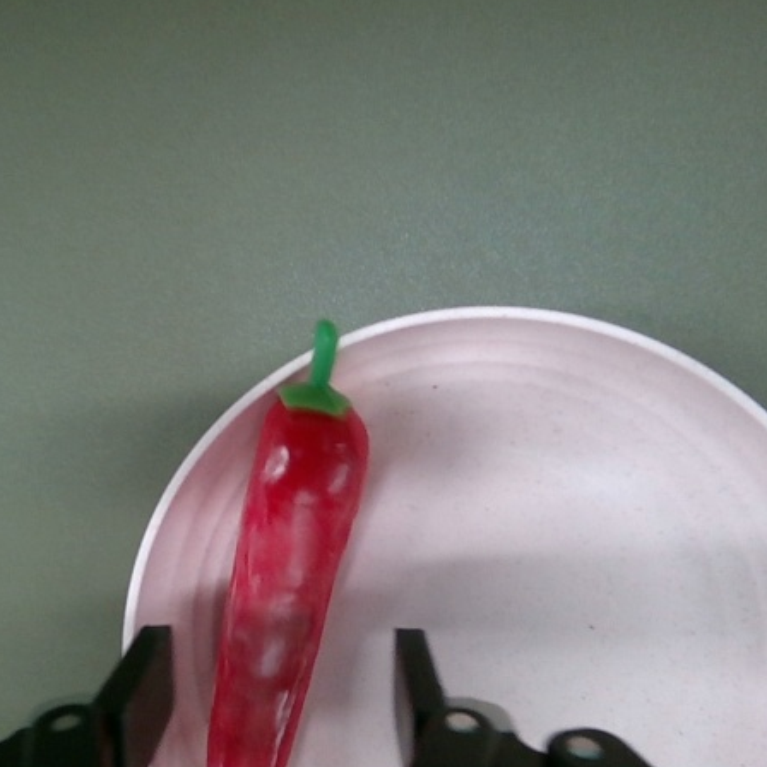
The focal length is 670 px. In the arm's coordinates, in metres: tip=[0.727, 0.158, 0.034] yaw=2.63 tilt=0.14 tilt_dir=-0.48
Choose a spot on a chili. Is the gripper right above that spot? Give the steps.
Chili: at (286, 576)
Spot straight below the gripper: (293, 634)
Error right in the image ≈ -0.001 m
Error up in the image ≈ 0.017 m
Image right, in the arm's axes = (cos(yaw), sin(yaw)) = (cos(2.63), sin(2.63)) = (-0.872, 0.490)
Image up, in the arm's axes = (-sin(yaw), cos(yaw)) = (-0.490, -0.872)
Move = error right × image right + error up × image up = -0.001 × (-0.872, 0.490) + 0.017 × (-0.490, -0.872) = (-0.007, -0.015) m
Target = tip + move = (0.727, 0.158) + (-0.007, -0.015) = (0.720, 0.143) m
Length of the move = √((-0.007)² + (-0.015)²) = 0.017 m
Lined up (within 0.02 m)? 0.017 < 0.02, so yes
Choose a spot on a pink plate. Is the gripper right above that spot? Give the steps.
Pink plate: at (593, 507)
Spot straight below the gripper: (293, 634)
Error right in the image ≈ 0.083 m
Error up in the image ≈ 0.030 m
Image right, in the arm's axes = (cos(yaw), sin(yaw)) = (cos(2.63), sin(2.63)) = (-0.872, 0.490)
Image up, in the arm's axes = (-sin(yaw), cos(yaw)) = (-0.490, -0.872)
Move = error right × image right + error up × image up = 0.083 × (-0.872, 0.490) + 0.030 × (-0.490, -0.872) = (-0.087, 0.015) m
Target = tip + move = (0.727, 0.158) + (-0.087, 0.015) = (0.640, 0.173) m
Length of the move = √((-0.087)² + 0.015²) = 0.088 m
Lined up (within 0.02 m)? 0.088 ≥ 0.02, so no
